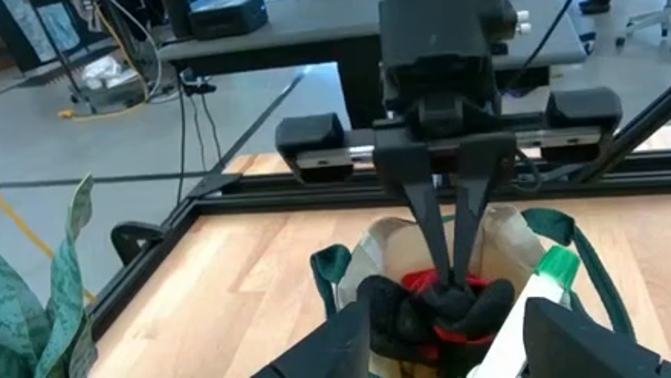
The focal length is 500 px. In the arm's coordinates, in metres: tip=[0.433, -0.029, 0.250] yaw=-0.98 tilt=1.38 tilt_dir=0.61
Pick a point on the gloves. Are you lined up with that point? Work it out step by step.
Gloves: at (447, 294)
Going straight down, the gripper lands: below the picture
Error right in the picture ≈ 0.005 m
Error up in the picture ≈ 0.115 m
Picture right, in the arm's axes = (cos(yaw), sin(yaw)) = (cos(-0.98), sin(-0.98)) = (0.557, -0.830)
Picture up, in the arm's axes = (-sin(yaw), cos(yaw)) = (0.830, 0.557)
Move = error right × picture right + error up × picture up = 0.005 × (0.557, -0.830) + 0.115 × (0.830, 0.557) = (0.098, 0.060) m
New position = tip + move = (0.433, -0.029) + (0.098, 0.060) = (0.531, 0.031) m
Length of the move = √(0.098² + 0.060²) = 0.115 m
Lined up (within 0.02 m)? 0.115 ≥ 0.02, so no
